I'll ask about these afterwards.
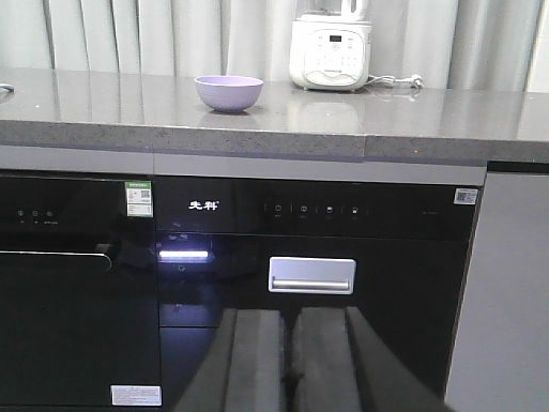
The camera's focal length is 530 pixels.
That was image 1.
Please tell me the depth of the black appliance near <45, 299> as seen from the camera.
1.017m
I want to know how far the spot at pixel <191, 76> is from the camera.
1.500m
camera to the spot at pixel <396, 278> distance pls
1.014m
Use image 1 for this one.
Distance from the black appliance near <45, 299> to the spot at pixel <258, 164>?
0.479m
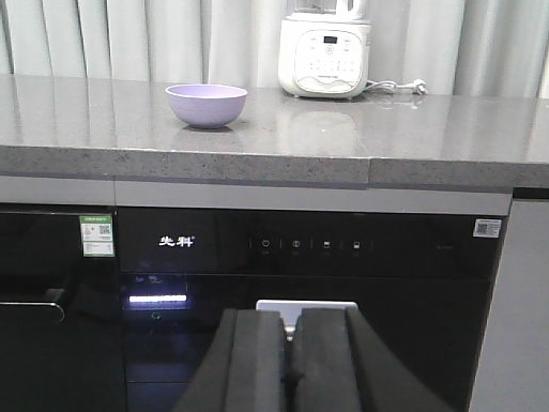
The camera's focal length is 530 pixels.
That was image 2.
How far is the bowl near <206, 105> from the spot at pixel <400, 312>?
0.457m
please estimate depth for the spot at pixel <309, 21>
1.139m
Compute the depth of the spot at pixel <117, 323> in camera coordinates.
0.854m
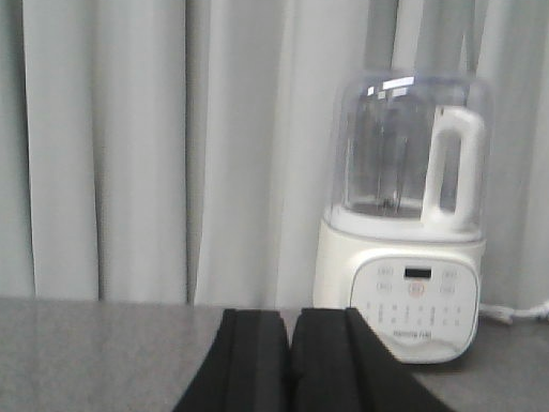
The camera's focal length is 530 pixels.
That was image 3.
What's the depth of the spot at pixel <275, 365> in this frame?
0.093m
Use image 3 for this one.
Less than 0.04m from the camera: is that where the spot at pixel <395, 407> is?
no
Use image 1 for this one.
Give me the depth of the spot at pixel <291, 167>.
0.938m
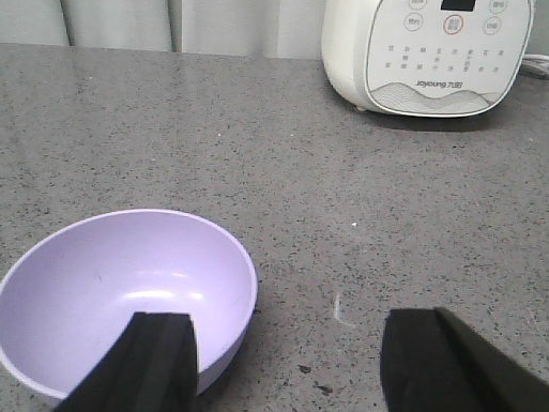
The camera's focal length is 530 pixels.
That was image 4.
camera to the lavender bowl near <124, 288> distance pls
0.338m
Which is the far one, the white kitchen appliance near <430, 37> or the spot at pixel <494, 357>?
the white kitchen appliance near <430, 37>
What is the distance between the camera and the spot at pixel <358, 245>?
0.407m
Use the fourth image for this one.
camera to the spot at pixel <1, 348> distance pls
0.253m
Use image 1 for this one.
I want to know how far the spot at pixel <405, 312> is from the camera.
1.040m
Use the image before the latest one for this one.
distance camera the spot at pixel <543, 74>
0.770m
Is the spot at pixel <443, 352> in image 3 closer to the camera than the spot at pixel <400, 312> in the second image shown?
yes
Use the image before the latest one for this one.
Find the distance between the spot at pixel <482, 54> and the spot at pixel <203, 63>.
0.399m
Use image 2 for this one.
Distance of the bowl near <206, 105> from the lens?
0.837m
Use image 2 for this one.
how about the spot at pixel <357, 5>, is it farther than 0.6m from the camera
yes
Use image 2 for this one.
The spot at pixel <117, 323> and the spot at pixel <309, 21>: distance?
0.726m
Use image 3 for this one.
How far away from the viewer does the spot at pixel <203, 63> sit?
0.768m
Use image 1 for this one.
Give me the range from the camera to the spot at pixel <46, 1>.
1.464m
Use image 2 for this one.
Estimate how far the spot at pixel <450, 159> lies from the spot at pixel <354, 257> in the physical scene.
0.207m
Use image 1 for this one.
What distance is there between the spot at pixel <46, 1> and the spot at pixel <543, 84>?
1.396m
